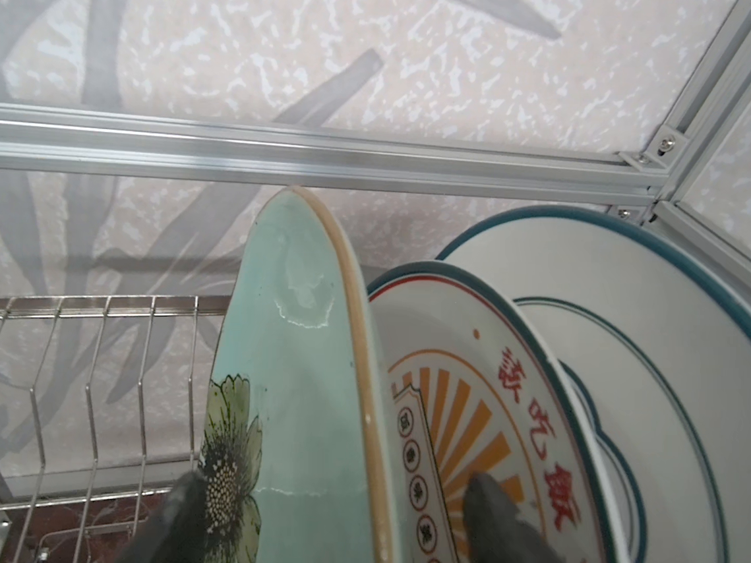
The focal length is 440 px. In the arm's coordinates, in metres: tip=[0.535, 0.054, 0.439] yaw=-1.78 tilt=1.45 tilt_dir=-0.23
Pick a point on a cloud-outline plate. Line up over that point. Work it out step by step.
Cloud-outline plate: at (672, 389)
Where the gripper would land: (334, 492)
Offset right in the image: about 0.104 m
Offset up in the image: about 0.037 m
Image right, in the arm's axes = (cos(yaw), sin(yaw)) = (cos(-1.78), sin(-1.78)) = (-0.208, -0.978)
Image up, in the arm's axes = (-sin(yaw), cos(yaw)) = (0.978, -0.208)
Move = offset right * image right + offset up * image up = 0.104 * (-0.208, -0.978) + 0.037 * (0.978, -0.208) = (0.015, -0.109) m
Target = tip + move = (0.535, 0.054) + (0.015, -0.109) = (0.550, -0.055) m
Distance to move = sqrt(0.015^2 + (-0.109)^2) = 0.110 m
Lined up already (within 0.02 m)? 0.110 >= 0.02, so no
